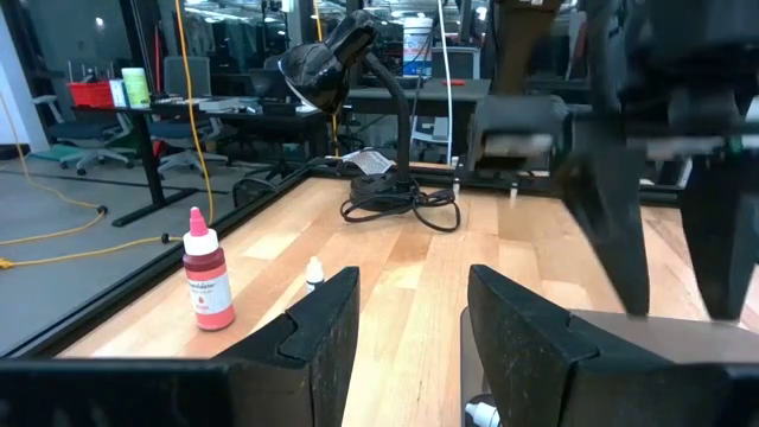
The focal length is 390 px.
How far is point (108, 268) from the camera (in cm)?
204.9
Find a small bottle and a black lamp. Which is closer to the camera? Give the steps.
Small bottle: pixel (204, 265), depth ≈ 34.0 cm
Black lamp: pixel (317, 63), depth ≈ 60.9 cm
Compare the depths: 34.0 < 60.9
Answer: small bottle
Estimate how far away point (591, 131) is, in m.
0.175
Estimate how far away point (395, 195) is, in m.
0.637
